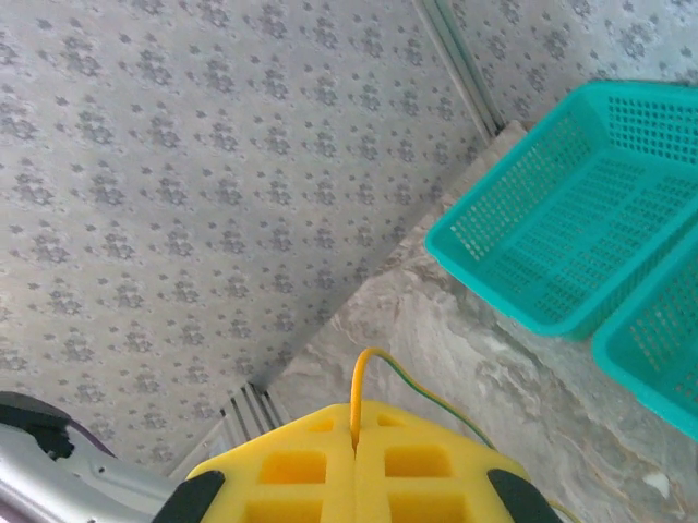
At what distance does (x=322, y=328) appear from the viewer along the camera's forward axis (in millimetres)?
813

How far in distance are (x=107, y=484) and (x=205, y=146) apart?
0.46 meters

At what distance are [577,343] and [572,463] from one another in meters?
0.14

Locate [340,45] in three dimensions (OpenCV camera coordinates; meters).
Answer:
(-0.016, -0.353, 0.689)

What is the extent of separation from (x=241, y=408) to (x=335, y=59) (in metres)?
0.65

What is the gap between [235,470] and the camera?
2.53 inches

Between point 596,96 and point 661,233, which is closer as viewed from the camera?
point 661,233

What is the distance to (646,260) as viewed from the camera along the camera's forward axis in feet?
1.39

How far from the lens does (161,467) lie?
0.83 meters

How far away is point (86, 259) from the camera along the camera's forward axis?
2.065 feet

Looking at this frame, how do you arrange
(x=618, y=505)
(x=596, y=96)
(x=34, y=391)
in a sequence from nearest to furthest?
(x=618, y=505) < (x=596, y=96) < (x=34, y=391)

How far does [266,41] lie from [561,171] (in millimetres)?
491

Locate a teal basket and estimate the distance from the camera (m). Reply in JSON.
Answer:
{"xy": [567, 241], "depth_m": 0.605}

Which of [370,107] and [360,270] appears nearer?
[370,107]

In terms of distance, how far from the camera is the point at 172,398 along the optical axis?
30.87 inches

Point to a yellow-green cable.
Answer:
(360,376)

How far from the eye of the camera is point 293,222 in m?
0.77

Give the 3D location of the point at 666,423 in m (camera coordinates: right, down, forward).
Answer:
(0.317, 0.162, 0.422)

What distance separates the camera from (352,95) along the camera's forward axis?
2.396 feet
